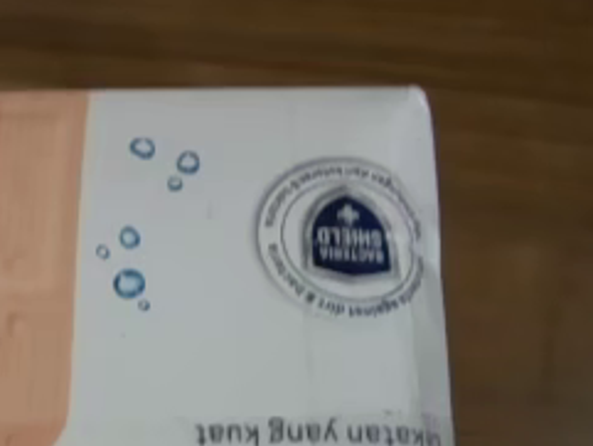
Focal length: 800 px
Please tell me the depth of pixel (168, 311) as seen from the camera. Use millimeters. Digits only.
94
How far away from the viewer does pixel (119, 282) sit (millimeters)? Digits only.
95
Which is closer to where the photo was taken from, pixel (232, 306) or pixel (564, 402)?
pixel (232, 306)
